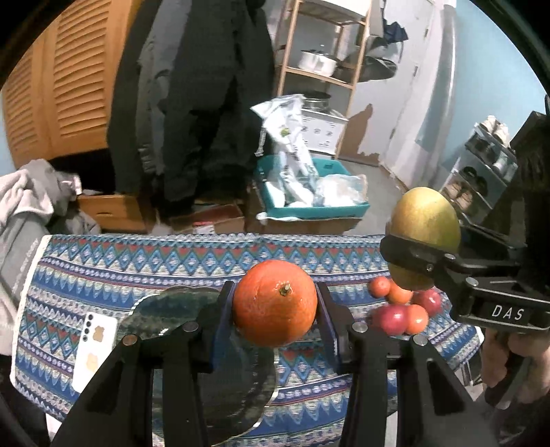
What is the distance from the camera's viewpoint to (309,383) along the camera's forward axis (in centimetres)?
25.0

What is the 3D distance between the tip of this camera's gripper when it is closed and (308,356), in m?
0.228

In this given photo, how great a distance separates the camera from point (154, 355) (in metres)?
0.062

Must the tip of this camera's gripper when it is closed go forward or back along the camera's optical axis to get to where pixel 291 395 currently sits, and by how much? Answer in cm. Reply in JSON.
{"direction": "forward", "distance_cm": 9.9}

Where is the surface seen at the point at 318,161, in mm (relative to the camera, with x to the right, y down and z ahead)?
(175, -279, 785)

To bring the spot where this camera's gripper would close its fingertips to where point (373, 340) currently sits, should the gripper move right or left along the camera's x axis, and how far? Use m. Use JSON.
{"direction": "right", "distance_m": 0.038}

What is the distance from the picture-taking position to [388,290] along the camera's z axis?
38.6cm

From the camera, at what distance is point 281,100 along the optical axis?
0.495 meters

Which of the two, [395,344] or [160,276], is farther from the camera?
[160,276]

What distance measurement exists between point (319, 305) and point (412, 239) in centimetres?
6.7

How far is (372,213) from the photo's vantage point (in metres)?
1.268

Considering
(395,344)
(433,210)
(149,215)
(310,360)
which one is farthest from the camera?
(149,215)

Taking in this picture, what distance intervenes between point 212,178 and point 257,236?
0.336 m

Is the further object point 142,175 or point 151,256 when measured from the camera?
point 142,175

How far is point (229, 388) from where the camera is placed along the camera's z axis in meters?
0.239

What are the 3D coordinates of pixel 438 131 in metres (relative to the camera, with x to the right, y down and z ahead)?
(1.228, -0.750, 1.076)

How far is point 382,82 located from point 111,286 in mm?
1996

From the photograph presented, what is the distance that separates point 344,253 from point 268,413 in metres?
0.359

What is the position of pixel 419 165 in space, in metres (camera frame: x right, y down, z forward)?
(1.262, -0.572, 1.441)

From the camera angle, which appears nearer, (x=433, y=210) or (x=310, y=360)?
(x=433, y=210)

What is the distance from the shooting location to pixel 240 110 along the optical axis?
0.503 meters

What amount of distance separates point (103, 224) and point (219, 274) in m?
0.737

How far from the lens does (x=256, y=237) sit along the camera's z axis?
1.394 feet

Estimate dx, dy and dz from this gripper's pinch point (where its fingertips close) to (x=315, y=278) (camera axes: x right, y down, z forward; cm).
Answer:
(8.3, 5.7, 27.3)

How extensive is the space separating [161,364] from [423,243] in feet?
0.464

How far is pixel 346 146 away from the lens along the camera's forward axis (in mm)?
1672

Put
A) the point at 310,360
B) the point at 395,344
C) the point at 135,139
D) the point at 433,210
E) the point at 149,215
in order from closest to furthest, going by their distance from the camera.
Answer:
the point at 395,344
the point at 433,210
the point at 310,360
the point at 135,139
the point at 149,215
